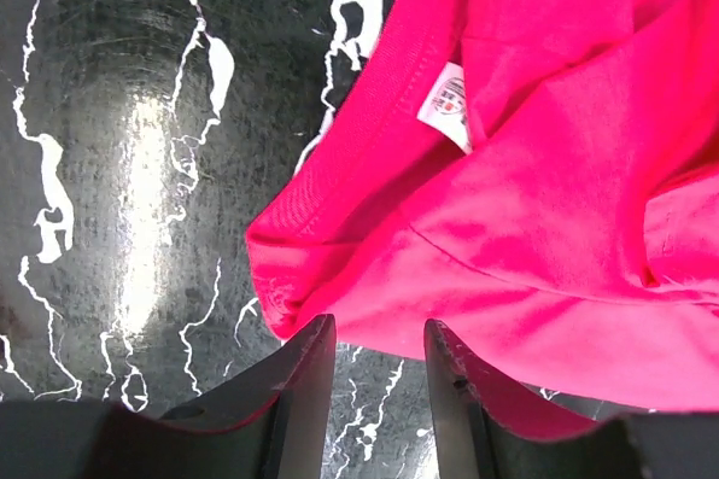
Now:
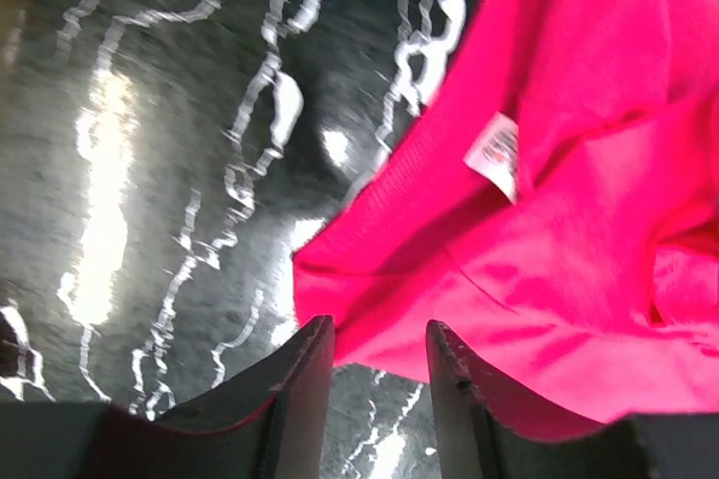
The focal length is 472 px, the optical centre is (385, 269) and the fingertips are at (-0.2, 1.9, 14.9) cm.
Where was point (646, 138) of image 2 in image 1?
[617, 73]
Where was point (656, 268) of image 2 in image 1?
[647, 223]
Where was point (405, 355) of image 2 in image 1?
[374, 326]
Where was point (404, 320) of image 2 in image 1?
[361, 286]
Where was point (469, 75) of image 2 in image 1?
[410, 22]
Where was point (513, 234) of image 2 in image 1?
[469, 187]
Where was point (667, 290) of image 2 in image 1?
[663, 246]
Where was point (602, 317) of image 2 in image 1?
[592, 279]
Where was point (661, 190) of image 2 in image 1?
[644, 134]
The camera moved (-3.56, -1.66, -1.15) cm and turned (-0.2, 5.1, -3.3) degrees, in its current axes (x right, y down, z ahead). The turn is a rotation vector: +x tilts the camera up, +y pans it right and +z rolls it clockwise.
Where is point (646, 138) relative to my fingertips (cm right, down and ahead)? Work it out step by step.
In image 1: (617, 73)
Lens distortion: small
With the camera's turn undone = (617, 73) rotated by (0.2, -5.1, 3.3) degrees = (578, 91)
Parallax in x = 578 - 646 = -68 px
Pixels from centre = 578 - 385 = 193 px
Depth = (focal length * move right - pixels from centre * move ahead) / parallax = (472 * (-3.56) - 193 * (-1.15)) / (-68) = (-1680.32 - (-221.95)) / (-68) = -1458.37 / (-68) = 21.4 cm
Right of the camera: about 12.0 cm
Down from the camera: about -6.0 cm
Offset = (right, down, depth) - fingertips = (12.0, -6.0, 21.4) - (-0.2, 1.9, 14.9) = (12.2, -7.9, 6.5) cm
Between the fingers? no
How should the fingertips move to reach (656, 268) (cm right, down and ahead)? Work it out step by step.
In image 1: (647, 223)
Lens distortion: small
With the camera's turn undone = (647, 223) rotated by (0.2, -5.1, 3.3) degrees = (597, 237)
Parallax in x = 597 - 656 = -59 px
Pixels from centre = 597 - 385 = 212 px
Depth = (focal length * move right - pixels from centre * move ahead) / parallax = (472 * (-3.56) - 212 * (-1.15)) / (-59) = (-1680.32 - (-243.8)) / (-59) = -1436.52 / (-59) = 24.3 cm
Right of the camera: about 14.1 cm
Down from the camera: about -0.1 cm
Offset = (right, down, depth) - fingertips = (14.1, -0.1, 24.3) - (-0.2, 1.9, 14.9) = (14.3, -2.0, 9.4) cm
Between the fingers? no
